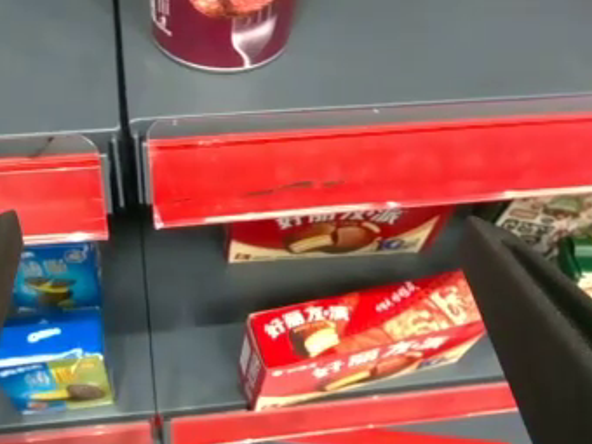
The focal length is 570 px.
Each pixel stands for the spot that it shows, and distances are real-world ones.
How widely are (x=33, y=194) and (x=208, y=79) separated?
0.093 m

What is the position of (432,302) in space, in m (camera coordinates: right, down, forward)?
(0.125, 0.076, 0.561)

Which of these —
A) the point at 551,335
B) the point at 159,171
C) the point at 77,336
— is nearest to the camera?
the point at 551,335

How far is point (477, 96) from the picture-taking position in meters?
0.276

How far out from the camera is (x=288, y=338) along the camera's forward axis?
1.698ft

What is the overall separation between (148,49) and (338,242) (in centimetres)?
44.1

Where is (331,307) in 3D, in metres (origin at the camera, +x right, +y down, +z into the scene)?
(0.031, 0.080, 0.541)

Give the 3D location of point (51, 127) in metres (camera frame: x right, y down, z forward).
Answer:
(-0.103, -0.040, 0.229)

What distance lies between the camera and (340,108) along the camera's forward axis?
260 millimetres

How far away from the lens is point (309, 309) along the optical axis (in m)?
0.536

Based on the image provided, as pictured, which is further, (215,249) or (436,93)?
(215,249)

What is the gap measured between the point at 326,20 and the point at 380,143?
0.254 ft

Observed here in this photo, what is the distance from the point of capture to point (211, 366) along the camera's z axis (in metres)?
0.595

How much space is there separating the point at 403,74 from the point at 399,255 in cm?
45.0

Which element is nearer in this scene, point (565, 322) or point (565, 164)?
point (565, 322)

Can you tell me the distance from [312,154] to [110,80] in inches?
3.78

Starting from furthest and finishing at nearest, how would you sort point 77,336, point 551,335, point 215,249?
1. point 215,249
2. point 77,336
3. point 551,335

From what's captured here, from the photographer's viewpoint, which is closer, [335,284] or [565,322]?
[565,322]

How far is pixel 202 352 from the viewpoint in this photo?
601 mm

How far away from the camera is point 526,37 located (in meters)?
0.308

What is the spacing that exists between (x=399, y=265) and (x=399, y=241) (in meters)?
0.030

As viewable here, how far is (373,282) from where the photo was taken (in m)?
0.683

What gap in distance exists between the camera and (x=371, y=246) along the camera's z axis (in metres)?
0.696
